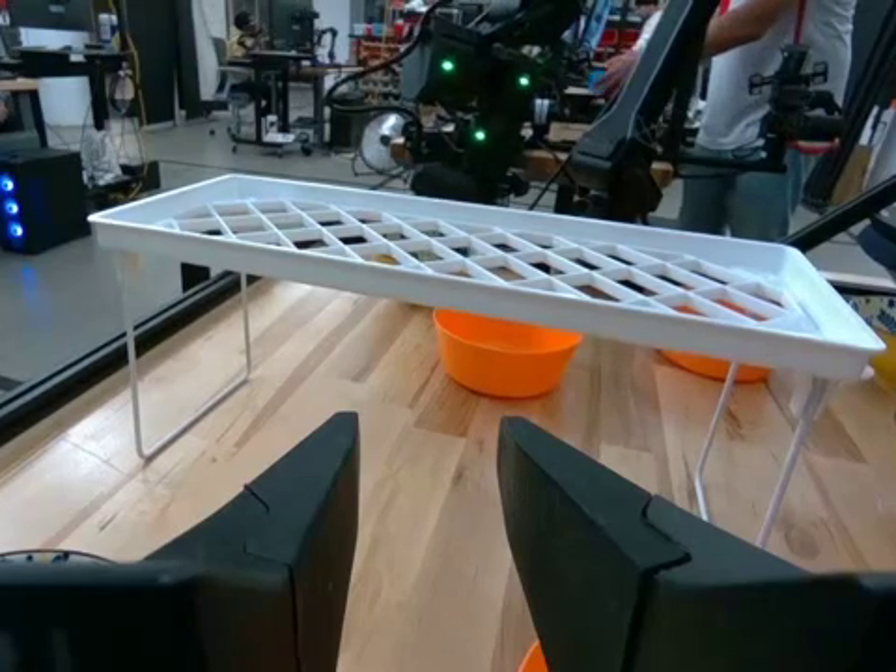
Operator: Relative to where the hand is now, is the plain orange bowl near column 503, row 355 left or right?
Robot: Right.
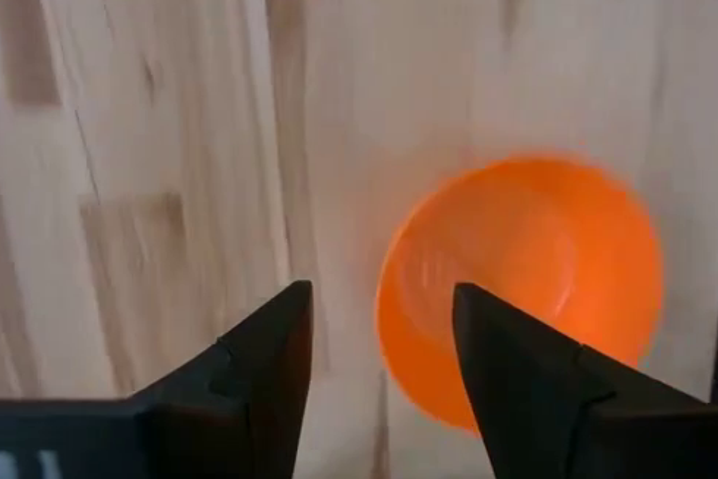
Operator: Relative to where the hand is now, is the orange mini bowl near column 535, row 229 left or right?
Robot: Right.
